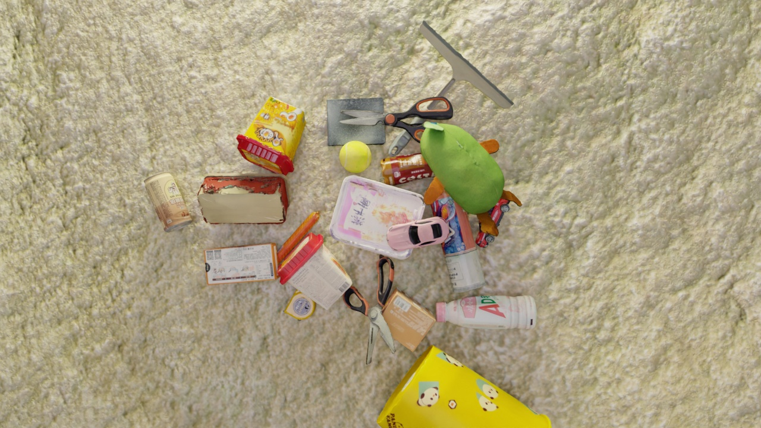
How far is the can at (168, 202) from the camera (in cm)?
112.3
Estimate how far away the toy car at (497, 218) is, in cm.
110.9
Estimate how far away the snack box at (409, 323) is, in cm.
109.2
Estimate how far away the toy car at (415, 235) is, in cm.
106.2
